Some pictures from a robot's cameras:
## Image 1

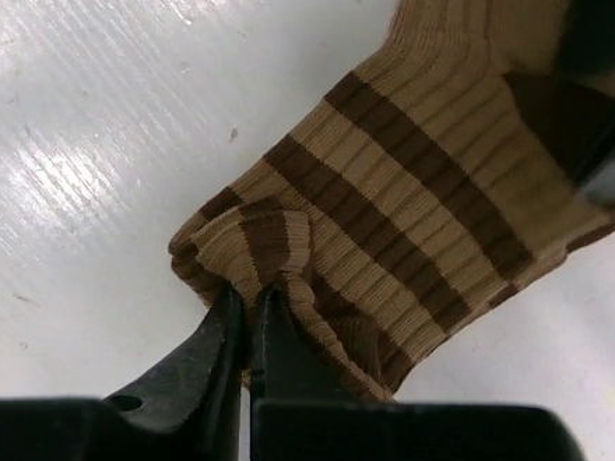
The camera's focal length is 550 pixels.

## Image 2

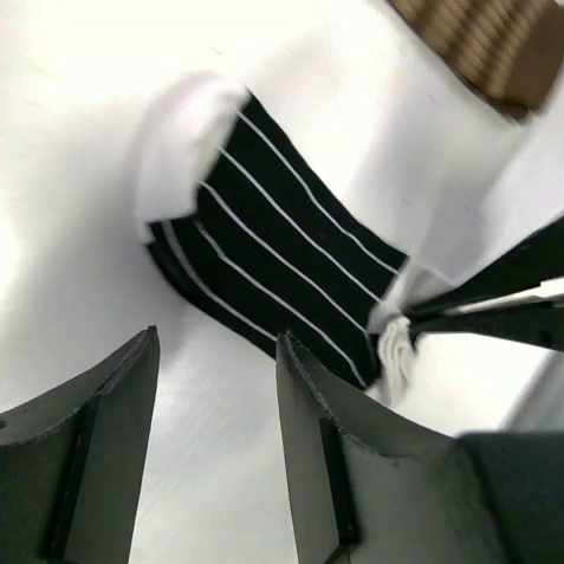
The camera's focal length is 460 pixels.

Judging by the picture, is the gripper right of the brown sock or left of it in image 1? Left.
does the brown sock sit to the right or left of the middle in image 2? Right.
